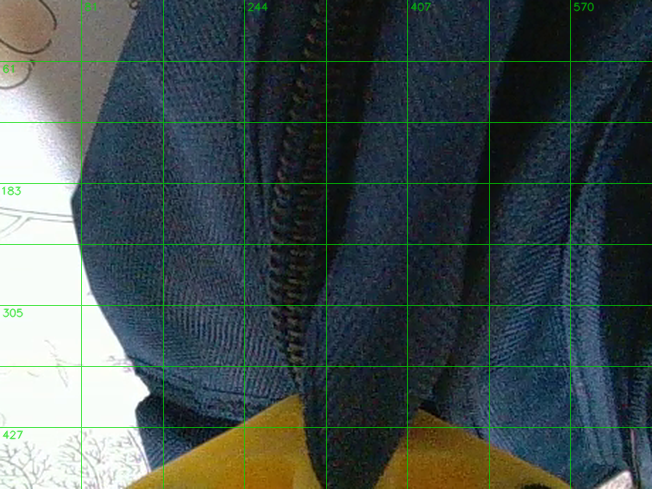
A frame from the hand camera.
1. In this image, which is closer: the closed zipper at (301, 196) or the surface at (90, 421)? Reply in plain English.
Closer: the closed zipper at (301, 196)
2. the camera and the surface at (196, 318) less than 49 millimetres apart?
No.
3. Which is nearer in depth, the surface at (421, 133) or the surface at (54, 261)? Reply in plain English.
The surface at (421, 133) is in front.
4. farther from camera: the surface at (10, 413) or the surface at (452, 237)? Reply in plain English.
The surface at (10, 413) lies farther out.
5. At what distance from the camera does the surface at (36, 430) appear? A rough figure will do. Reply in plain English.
Looks like 144 millimetres.
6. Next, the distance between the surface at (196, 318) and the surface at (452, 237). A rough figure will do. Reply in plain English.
I get 54 millimetres.
